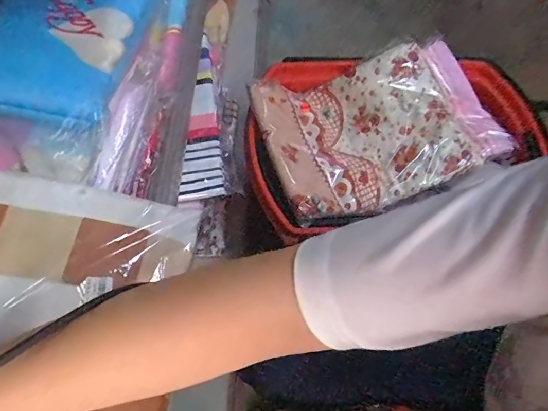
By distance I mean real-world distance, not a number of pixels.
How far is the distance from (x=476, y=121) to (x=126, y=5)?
0.62 m

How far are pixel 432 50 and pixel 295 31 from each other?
46.1 centimetres

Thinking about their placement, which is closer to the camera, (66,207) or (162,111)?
(66,207)

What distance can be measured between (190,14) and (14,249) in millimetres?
468

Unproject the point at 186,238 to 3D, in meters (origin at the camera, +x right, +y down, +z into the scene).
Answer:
(-0.076, 0.029, 0.347)

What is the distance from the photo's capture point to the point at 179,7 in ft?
1.94

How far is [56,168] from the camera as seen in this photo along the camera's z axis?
349mm

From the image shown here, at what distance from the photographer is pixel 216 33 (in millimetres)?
780

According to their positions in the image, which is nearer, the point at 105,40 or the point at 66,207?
the point at 66,207

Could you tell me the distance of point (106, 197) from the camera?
1.108 ft

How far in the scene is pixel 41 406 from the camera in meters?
0.21

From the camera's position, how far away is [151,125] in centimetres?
49.1

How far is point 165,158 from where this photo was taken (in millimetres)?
526

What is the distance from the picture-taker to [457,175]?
0.68m

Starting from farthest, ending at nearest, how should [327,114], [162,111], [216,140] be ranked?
[327,114], [216,140], [162,111]

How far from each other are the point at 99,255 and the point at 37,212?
0.193ft

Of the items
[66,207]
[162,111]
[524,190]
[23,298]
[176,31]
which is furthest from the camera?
[176,31]

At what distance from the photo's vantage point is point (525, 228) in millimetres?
188

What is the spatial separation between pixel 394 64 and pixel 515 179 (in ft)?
1.81

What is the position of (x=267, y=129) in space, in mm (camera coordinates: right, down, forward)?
(-11, -122, 638)

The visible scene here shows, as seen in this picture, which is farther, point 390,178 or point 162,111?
point 390,178

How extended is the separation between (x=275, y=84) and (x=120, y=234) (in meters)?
0.45

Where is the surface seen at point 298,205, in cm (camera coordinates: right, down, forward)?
(3.6, 0.0, 59.8)
